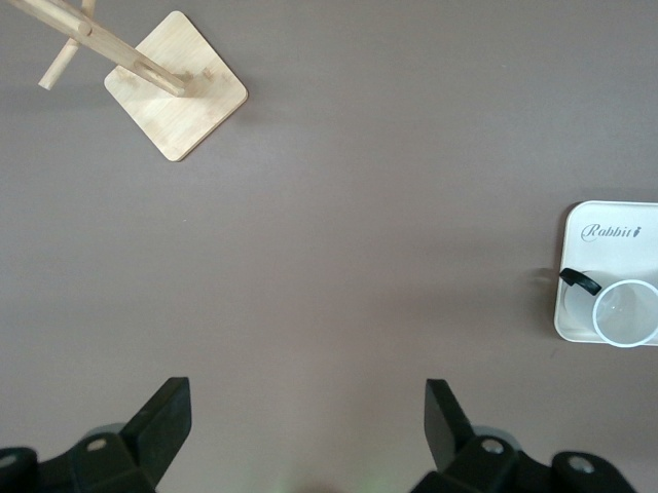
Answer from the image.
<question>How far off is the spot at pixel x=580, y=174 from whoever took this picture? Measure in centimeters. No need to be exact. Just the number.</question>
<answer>60</answer>
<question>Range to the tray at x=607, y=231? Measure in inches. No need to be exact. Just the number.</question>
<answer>24</answer>
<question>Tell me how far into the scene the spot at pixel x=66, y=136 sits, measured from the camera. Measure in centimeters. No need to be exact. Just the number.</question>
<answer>62</answer>
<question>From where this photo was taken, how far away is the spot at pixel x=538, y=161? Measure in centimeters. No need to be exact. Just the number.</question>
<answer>60</answer>
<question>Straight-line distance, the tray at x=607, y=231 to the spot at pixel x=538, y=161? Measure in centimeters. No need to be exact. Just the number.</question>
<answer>15</answer>
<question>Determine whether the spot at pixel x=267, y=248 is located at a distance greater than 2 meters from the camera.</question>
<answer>No.</answer>
